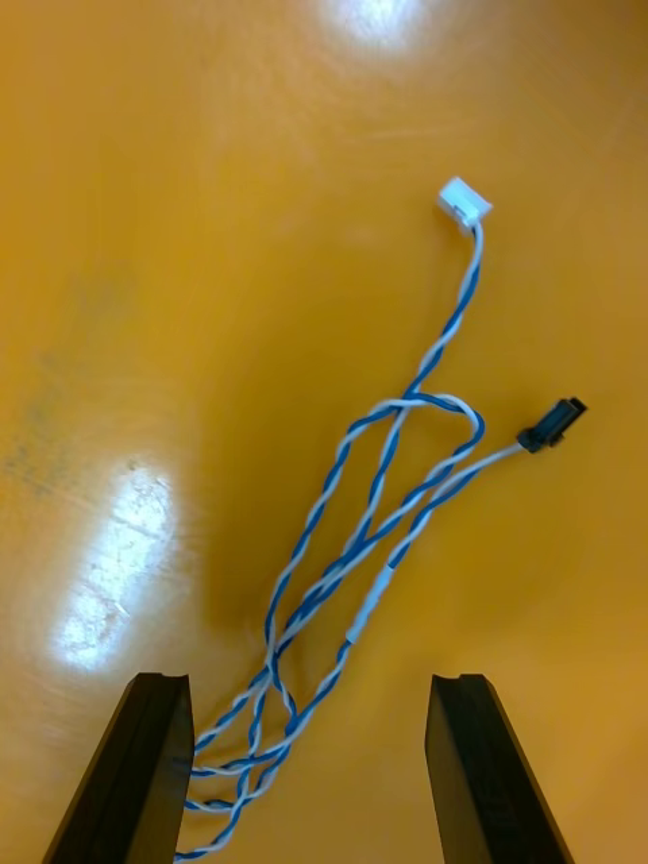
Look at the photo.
**From the black plug at (554, 421), how far is the white plug at (463, 203)?
[1] 1 centimeter
[2] 4 centimeters
[3] 8 centimeters
[4] 2 centimeters**
2

